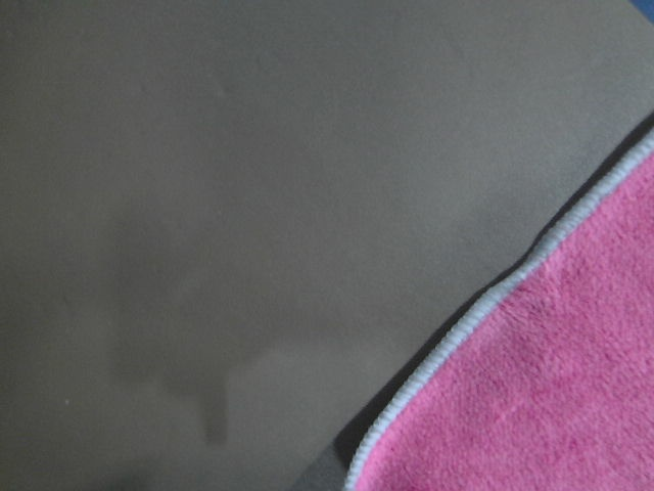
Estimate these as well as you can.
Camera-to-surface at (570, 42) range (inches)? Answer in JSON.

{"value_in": 7.1}

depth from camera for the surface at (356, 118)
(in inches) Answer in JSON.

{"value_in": 7.0}

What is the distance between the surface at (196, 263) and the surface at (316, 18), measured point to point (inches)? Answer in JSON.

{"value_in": 4.0}

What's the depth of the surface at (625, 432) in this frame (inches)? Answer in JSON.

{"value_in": 7.0}

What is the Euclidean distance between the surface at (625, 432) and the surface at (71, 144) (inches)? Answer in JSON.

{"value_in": 9.1}

